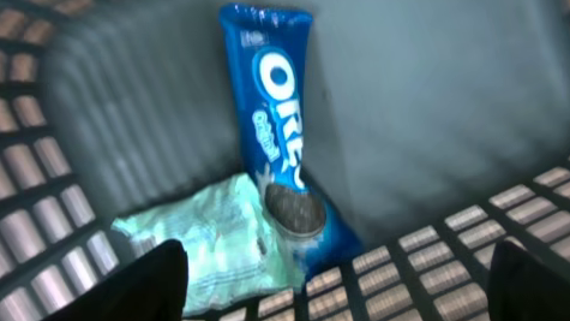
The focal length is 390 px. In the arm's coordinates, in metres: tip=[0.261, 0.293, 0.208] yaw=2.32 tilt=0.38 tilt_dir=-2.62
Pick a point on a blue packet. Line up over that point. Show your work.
Blue packet: at (265, 31)
Spot straight below the gripper: (308, 149)
Offset right in the picture ≈ -0.028 m
Offset up in the picture ≈ 0.078 m
Picture right, in the arm's axes = (cos(yaw), sin(yaw)) = (cos(2.32), sin(2.32)) = (-0.681, 0.732)
Picture up, in the arm's axes = (-sin(yaw), cos(yaw)) = (-0.732, -0.681)
Move = offset right × picture right + offset up × picture up = -0.028 × (-0.681, 0.732) + 0.078 × (-0.732, -0.681) = (-0.038, -0.074) m
New position = tip + move = (0.261, 0.293) + (-0.038, -0.074) = (0.223, 0.219) m
Length of the move = √((-0.038)² + (-0.074)²) = 0.083 m
Lined up before the move (within 0.02 m)? 0.083 ≥ 0.02, so no
